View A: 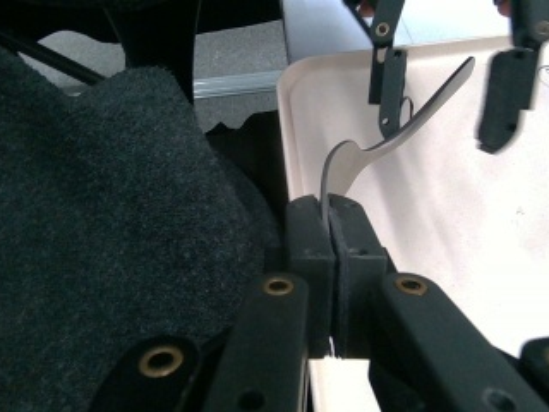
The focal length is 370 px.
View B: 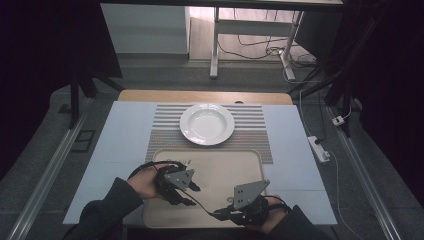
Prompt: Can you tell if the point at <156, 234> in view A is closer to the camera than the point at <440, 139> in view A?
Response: yes

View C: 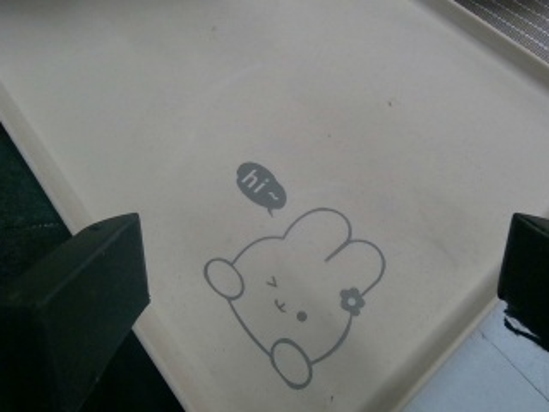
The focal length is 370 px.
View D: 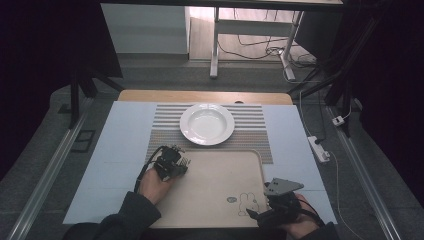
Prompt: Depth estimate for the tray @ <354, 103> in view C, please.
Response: about 21.7cm

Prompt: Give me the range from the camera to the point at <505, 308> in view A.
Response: about 18.3cm

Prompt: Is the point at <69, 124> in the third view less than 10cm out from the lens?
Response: no

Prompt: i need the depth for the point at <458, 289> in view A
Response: about 19.1cm

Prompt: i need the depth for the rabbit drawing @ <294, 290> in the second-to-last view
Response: about 17.0cm

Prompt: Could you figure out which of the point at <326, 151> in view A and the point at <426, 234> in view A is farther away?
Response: the point at <326, 151> in view A

